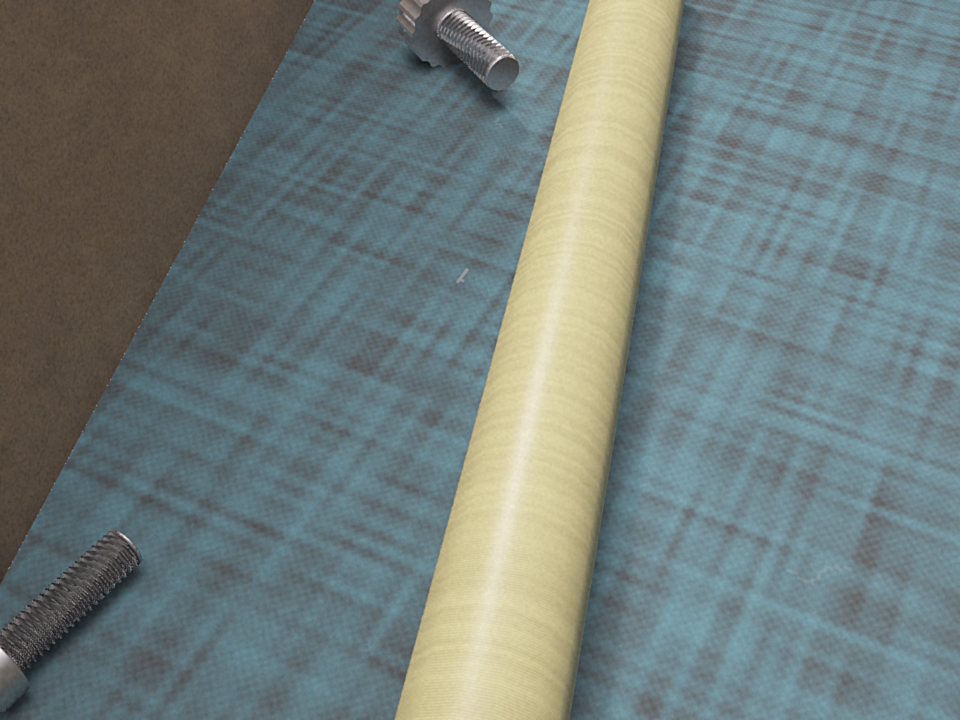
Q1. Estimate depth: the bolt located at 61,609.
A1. roughly 7 inches

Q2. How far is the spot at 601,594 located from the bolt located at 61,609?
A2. roughly 3 inches

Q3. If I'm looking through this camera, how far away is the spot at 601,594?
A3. roughly 8 inches

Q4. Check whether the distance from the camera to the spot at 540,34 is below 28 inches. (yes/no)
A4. yes

